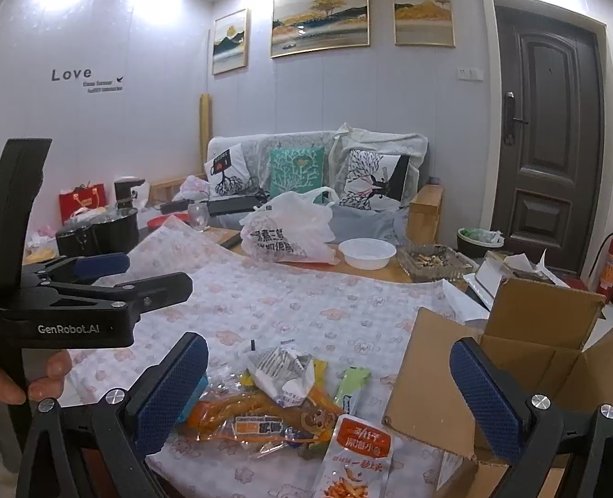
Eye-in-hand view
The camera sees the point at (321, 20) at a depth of 161.5 cm.
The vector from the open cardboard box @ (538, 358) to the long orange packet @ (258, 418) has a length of 30.9 cm.
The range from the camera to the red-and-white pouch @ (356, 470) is 21.4 cm.
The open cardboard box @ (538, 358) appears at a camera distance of 21.5 cm.
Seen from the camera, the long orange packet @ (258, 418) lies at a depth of 26.5 cm.
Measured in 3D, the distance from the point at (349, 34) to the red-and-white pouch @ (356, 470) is 219.5 cm.
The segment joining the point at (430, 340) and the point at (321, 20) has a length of 224.0 cm.
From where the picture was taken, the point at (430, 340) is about 22.4 cm away.
